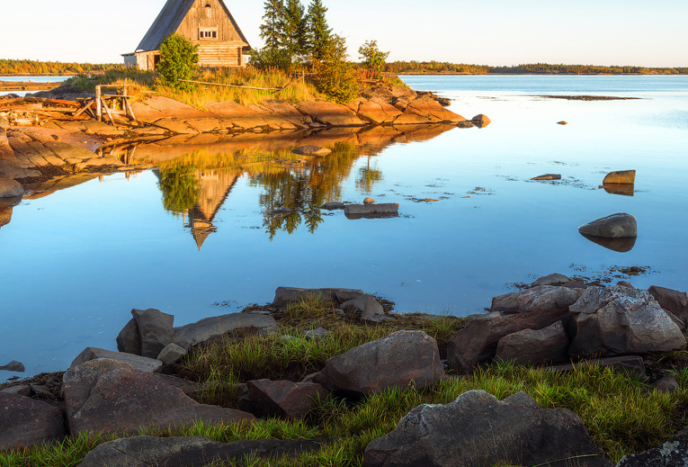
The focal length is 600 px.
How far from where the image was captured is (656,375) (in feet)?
20.3

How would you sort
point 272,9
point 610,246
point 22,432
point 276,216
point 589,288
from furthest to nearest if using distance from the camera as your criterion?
1. point 272,9
2. point 276,216
3. point 610,246
4. point 589,288
5. point 22,432

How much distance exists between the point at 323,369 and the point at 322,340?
1364mm

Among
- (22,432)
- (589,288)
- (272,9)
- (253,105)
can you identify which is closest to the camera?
(22,432)

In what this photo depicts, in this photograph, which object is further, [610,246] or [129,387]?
[610,246]

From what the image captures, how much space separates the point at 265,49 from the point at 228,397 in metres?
45.8

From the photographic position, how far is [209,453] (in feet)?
15.9

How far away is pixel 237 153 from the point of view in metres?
30.1

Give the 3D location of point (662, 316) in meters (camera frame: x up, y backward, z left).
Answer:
(-0.92, -6.63, -3.56)

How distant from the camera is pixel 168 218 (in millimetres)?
17527

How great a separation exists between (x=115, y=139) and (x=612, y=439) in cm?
3314

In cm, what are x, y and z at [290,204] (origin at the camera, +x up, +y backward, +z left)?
(92, -1909, 167)

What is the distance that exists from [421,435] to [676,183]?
2182cm

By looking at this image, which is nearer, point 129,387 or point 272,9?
point 129,387

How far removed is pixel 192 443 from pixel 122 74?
4826 cm

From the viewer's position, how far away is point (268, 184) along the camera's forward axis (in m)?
22.2

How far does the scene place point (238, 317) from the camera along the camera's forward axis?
9.09 m

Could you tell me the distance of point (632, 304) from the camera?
22.0ft

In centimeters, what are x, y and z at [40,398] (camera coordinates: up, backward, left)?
(-187, -702, 344)

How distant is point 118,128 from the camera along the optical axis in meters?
34.9

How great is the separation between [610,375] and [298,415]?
10.3 feet

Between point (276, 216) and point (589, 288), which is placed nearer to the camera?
point (589, 288)

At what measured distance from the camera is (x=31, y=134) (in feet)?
91.4
